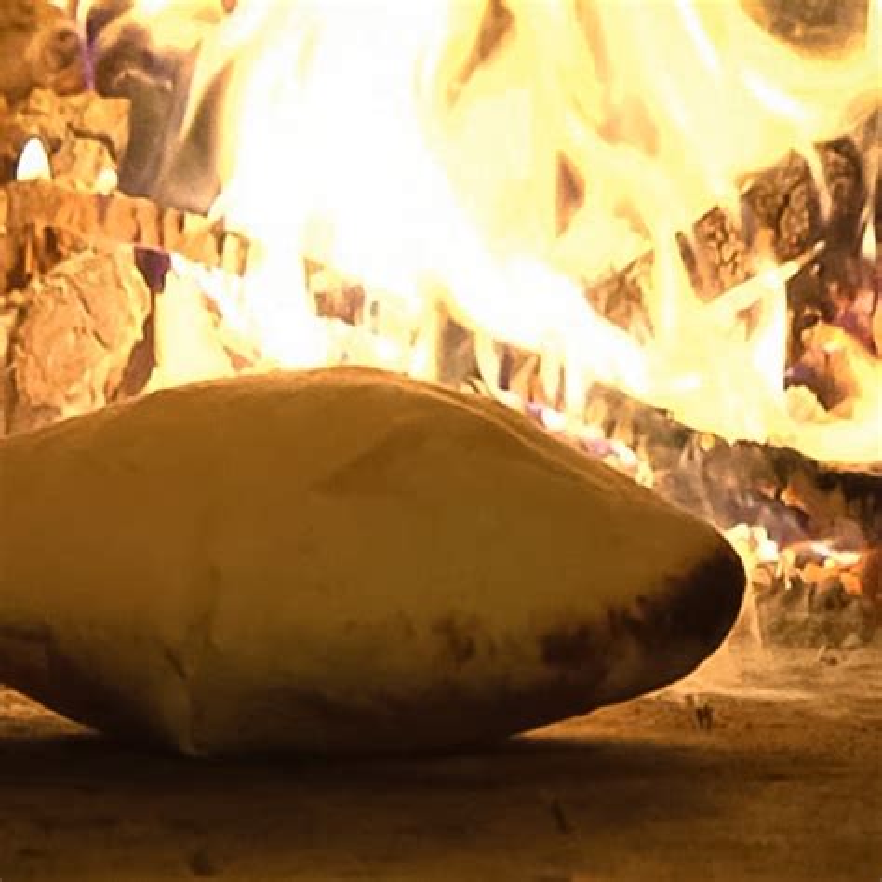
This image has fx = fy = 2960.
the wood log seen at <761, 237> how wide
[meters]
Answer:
0.08
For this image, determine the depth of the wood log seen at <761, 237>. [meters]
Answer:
1.60
